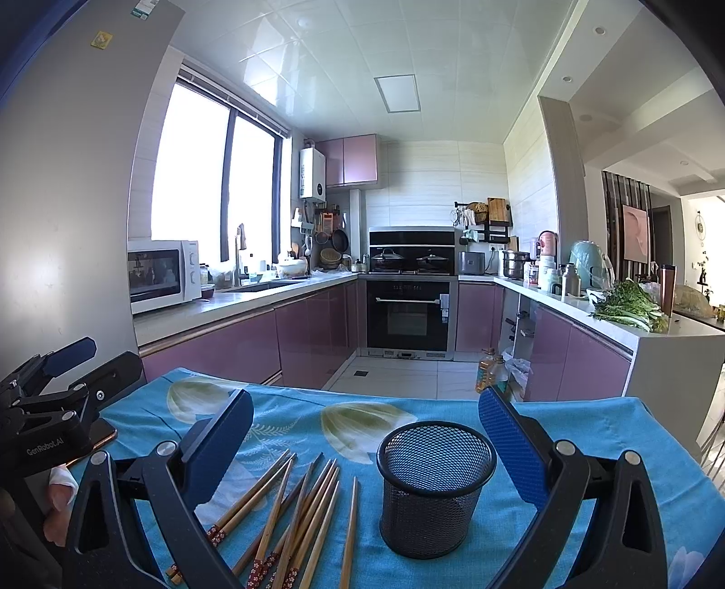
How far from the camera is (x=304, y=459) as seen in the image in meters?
0.294

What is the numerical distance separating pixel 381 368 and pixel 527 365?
1.234 meters

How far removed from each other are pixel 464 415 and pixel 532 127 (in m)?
2.259

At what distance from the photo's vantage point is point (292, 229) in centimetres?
235.7

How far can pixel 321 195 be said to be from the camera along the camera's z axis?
2570 millimetres

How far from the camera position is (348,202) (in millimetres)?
2867

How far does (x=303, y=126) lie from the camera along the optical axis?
86.39 inches

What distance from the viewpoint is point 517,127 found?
179.8cm

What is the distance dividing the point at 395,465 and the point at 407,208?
9.498 ft

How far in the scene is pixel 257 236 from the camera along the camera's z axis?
2.154 meters

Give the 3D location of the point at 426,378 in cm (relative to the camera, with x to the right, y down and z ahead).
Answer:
(48.6, 51.0, 209.6)

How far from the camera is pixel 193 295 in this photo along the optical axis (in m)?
0.933

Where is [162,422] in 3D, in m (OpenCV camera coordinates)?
(-0.309, 0.167, 0.320)

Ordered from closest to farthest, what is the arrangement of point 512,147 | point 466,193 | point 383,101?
point 383,101
point 512,147
point 466,193

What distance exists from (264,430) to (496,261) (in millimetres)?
2794

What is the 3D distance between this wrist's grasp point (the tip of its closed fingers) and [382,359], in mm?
2424

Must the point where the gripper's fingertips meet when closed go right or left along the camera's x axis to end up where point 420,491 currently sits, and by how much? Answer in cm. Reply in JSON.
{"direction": "right", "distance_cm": 3.3}

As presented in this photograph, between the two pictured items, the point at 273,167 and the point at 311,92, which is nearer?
the point at 311,92

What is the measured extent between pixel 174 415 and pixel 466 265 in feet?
7.926

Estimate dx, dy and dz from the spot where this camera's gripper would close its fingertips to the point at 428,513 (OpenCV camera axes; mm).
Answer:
(42, 96, 18)

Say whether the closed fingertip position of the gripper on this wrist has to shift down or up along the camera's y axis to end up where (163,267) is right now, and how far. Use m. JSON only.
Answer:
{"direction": "up", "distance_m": 0.197}

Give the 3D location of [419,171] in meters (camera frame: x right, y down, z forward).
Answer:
(0.590, -1.524, 2.663)

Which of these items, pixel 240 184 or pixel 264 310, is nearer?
pixel 264 310

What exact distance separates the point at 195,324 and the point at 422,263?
2.094m

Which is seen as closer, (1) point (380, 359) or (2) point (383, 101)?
(2) point (383, 101)

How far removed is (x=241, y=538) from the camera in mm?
169

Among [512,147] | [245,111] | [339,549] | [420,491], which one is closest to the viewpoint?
[420,491]
